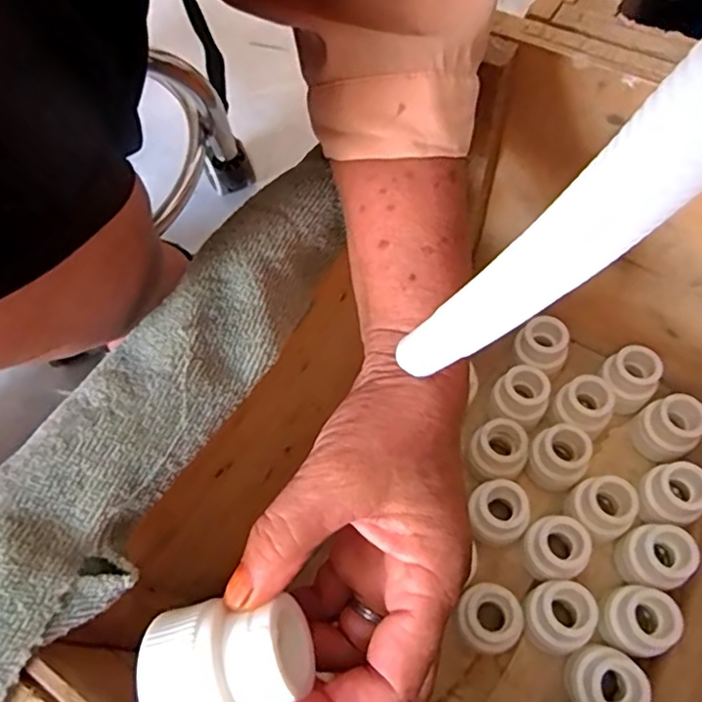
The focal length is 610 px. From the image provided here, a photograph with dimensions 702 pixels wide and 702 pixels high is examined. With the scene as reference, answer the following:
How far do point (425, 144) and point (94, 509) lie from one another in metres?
0.18

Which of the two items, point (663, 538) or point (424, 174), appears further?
point (663, 538)

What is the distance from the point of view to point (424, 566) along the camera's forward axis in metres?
0.20

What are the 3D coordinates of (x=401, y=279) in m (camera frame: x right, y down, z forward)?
(0.019, -0.027, 0.229)

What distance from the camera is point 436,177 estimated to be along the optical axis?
0.23 m

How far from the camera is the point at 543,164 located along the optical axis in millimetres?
394

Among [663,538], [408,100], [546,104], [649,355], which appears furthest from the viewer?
[649,355]

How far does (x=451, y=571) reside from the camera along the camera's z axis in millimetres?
197

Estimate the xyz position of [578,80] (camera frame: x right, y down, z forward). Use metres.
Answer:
(0.127, -0.151, 0.339)

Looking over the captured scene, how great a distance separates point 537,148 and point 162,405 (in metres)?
0.29

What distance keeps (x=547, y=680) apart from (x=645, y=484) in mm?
154

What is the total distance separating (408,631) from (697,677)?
25.5 centimetres

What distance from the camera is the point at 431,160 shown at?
0.23 metres

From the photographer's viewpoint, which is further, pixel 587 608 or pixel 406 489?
pixel 587 608

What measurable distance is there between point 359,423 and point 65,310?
0.10m

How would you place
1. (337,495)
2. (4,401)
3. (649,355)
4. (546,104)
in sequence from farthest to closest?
(4,401) → (649,355) → (546,104) → (337,495)

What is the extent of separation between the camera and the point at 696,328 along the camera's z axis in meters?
0.44

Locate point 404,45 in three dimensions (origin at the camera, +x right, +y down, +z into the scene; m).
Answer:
(0.020, -0.114, 0.227)

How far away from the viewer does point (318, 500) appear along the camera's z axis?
0.645ft

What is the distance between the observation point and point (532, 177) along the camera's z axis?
0.41 meters

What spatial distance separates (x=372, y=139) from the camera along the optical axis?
0.24 m

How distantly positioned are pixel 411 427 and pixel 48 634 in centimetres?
13.8
